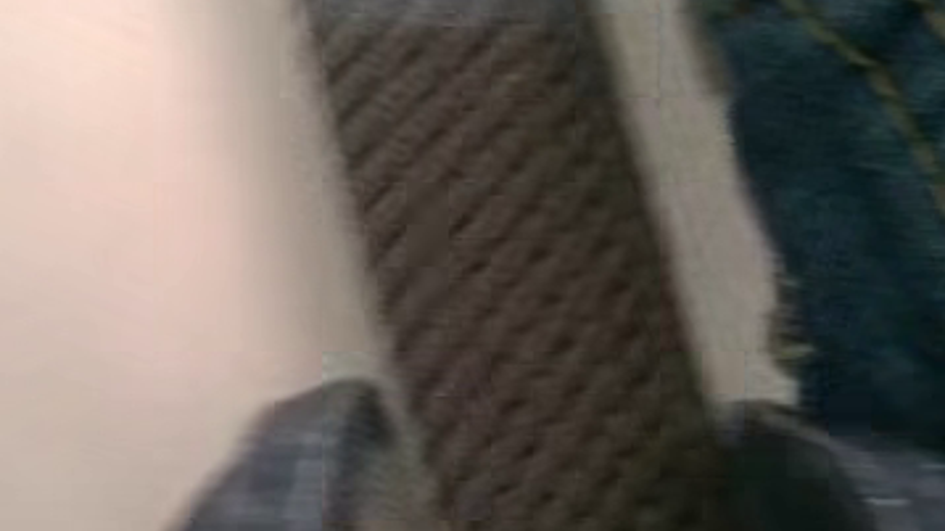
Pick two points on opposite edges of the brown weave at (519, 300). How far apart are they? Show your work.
True span ≈ 2.6 cm
Edges: (390, 338), (667, 258)
Apparent span = √((667 - 390)² + (338 - 258)²) = 288 px
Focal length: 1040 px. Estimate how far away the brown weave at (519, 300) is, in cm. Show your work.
Depth = focal length × true span / apparent span = 1040 × 2.6 / 288 = 9.4 cm
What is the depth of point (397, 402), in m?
0.09
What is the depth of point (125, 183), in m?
0.11
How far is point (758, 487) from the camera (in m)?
0.09
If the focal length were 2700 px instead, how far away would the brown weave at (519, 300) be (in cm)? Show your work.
Depth = focal length × true span / apparent span = 2700 × 2.6 / 288 = 24.4 cm
